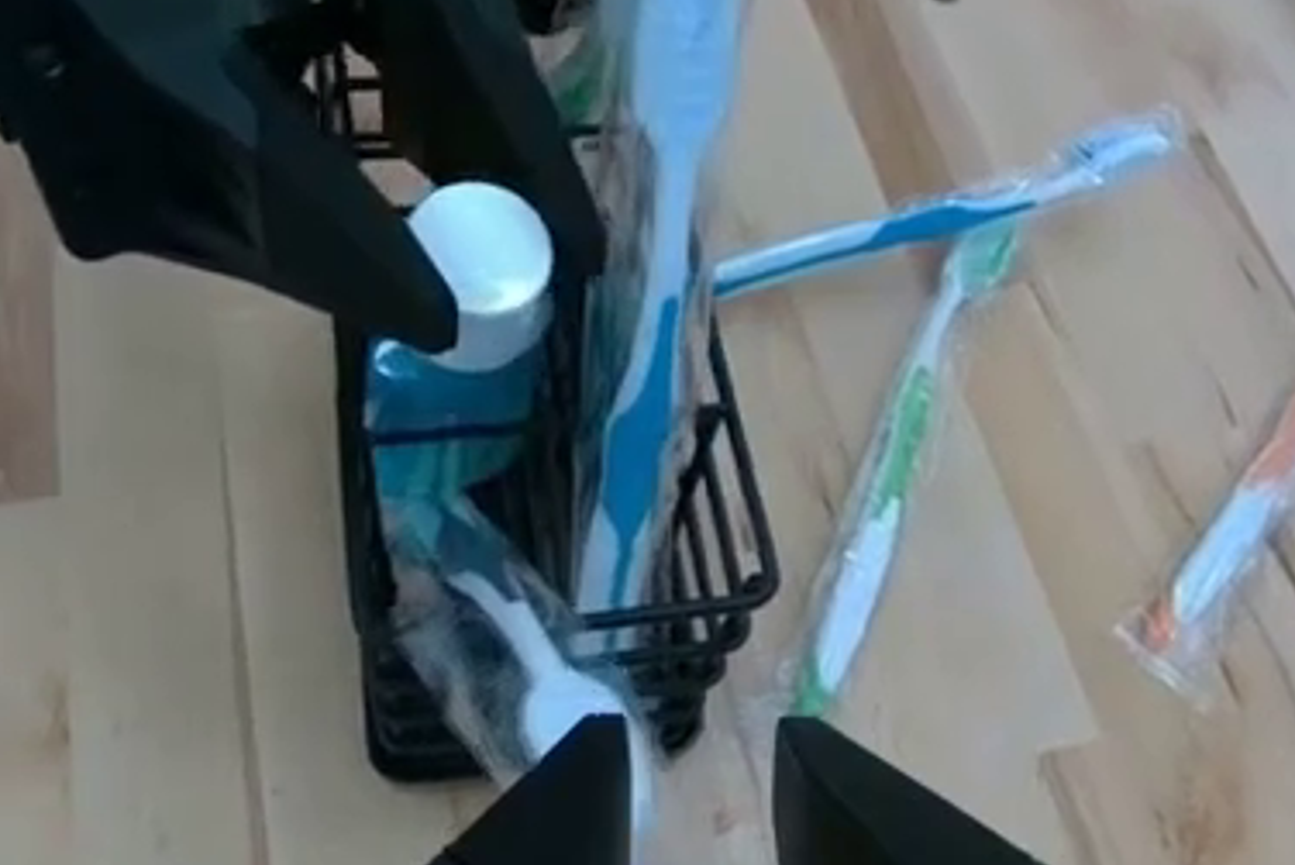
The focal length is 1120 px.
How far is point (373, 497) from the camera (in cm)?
21.1
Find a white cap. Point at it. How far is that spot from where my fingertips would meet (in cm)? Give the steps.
Where the fingertips would meet: at (705, 759), depth ≈ 10.9 cm
White cap: at (477, 225), depth ≈ 16.7 cm
Forward = object depth − fingertip depth = 16.7 − 10.9 = 5.8 cm
Right of the fingertips ≈ -2.8 cm
Down from the fingertips ≈ -7.0 cm
Distance = √(forward² + right² + down²) = √(5.8² + (-2.8)² + (-7.0)²) = 9.5 cm
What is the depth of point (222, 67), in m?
0.16
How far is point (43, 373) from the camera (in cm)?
31.0
